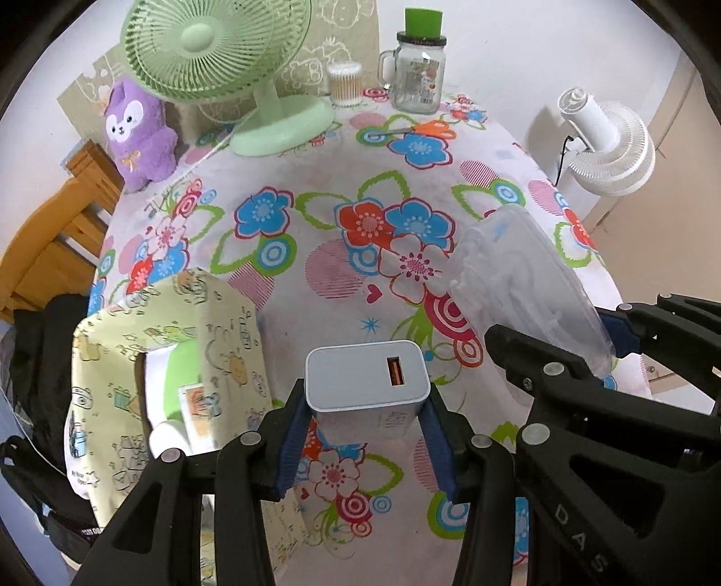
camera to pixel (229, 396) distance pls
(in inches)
Maybe 5 in.
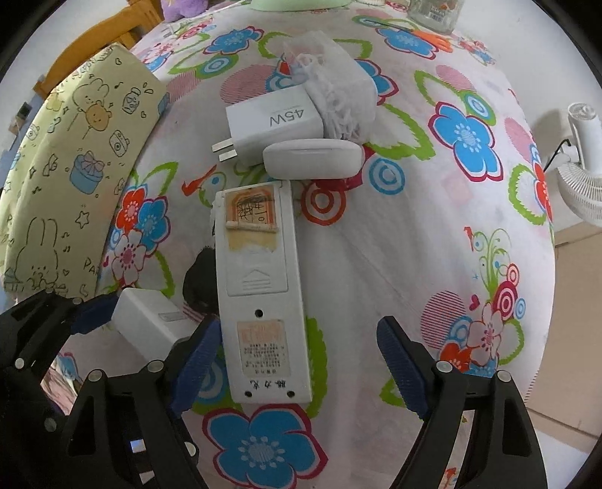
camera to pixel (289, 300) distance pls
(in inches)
Maybe 4 in.
